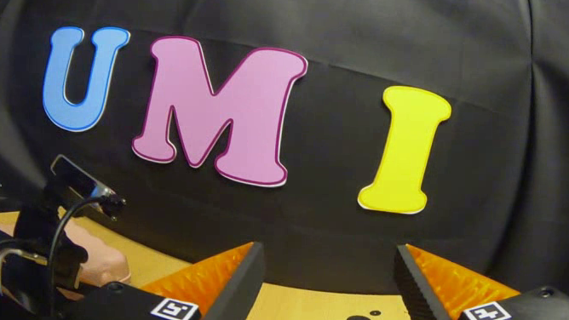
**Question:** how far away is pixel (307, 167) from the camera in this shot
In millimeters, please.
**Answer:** Estimated at 544 millimeters.

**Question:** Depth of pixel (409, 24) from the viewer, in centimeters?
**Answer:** I'd estimate 48.9 centimeters.

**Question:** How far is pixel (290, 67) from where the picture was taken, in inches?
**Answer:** Estimated at 20.1 inches.

